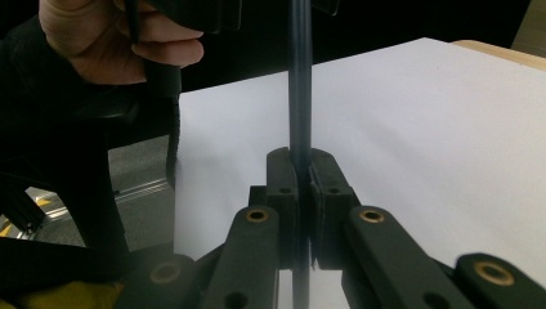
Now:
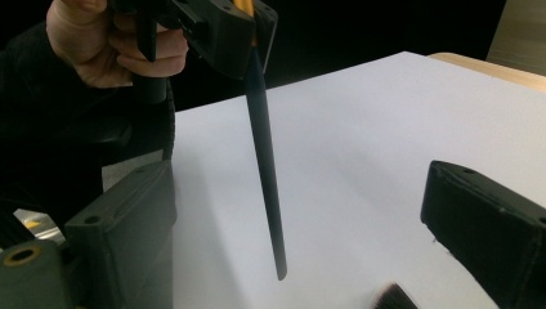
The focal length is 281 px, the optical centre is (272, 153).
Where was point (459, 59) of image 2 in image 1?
[483, 47]
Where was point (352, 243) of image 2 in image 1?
hidden
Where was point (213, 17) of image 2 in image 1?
moved
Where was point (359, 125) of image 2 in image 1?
[374, 110]
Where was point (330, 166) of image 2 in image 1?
[342, 151]
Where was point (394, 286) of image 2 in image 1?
hidden
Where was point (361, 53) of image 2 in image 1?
[377, 41]
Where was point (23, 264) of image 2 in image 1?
on the gripper
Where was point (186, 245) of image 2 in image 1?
[188, 225]
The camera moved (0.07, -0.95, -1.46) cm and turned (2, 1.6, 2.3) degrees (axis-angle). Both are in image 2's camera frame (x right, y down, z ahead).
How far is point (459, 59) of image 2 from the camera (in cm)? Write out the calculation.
Match in image 1: (483, 47)
Lens distortion: small
Corrected for the turn = (483, 47) rotated by (-2, -1.6, -2.3) degrees = (464, 52)
Disparity in y = 52 − 59 = -7 px, too small to triangulate
Depth ≈ 56.4 cm
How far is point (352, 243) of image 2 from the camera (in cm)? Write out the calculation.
Match in image 1: hidden, so can't triangulate
Depth ≈ 23.3 cm
